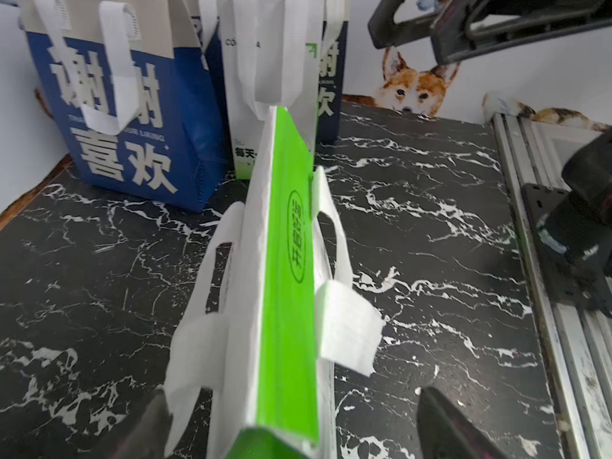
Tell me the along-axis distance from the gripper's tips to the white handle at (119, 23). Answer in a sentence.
In the pointing direction, the distance still to close between the jaws and the white handle at (119, 23) is 11.3 inches.
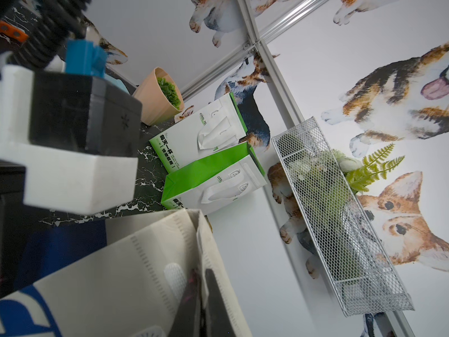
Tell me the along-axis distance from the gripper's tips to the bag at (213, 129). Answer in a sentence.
In the pointing direction, the distance still to close between the jaws and the bag at (213, 129) is 17.3 inches.
